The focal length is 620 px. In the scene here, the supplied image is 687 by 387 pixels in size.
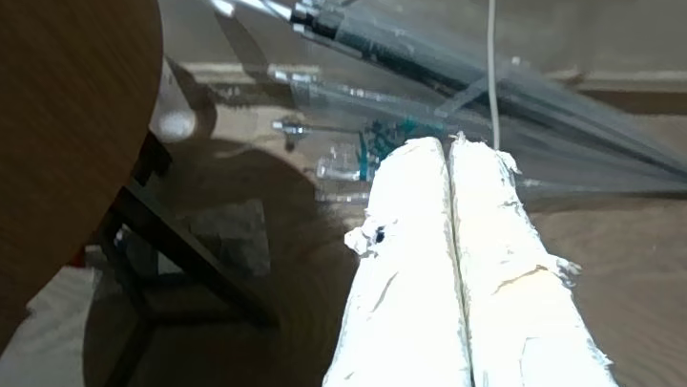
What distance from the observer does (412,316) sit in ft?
0.26

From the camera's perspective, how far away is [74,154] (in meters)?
0.30

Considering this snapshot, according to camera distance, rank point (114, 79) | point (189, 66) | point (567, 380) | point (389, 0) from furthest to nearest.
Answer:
point (189, 66)
point (389, 0)
point (114, 79)
point (567, 380)

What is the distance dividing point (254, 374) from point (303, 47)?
39.4 centimetres

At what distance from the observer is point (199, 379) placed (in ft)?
2.43

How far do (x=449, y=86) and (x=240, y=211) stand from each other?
316 millimetres

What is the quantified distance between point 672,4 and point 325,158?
45.2 centimetres

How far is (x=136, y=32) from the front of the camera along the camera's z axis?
0.34 metres

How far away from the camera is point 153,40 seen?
14.22 inches

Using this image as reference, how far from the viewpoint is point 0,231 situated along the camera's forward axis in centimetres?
28.2

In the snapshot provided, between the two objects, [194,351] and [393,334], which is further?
[194,351]

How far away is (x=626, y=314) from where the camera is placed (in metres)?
0.71

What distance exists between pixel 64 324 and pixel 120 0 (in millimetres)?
587

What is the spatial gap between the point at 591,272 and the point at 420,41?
34.6 cm

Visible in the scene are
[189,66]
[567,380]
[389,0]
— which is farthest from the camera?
[189,66]

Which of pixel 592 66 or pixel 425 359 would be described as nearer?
pixel 425 359

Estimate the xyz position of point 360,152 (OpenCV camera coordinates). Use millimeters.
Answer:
(21, -52, 792)

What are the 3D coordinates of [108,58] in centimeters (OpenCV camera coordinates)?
(-11.6, -6.6, 31.3)

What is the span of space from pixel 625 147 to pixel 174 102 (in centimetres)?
60.3

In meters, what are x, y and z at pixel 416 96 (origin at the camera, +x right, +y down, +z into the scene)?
(0.085, -0.113, 0.721)

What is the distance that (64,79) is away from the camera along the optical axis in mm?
284

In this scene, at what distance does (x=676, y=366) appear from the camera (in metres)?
0.68

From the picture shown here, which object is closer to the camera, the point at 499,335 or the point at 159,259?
the point at 499,335
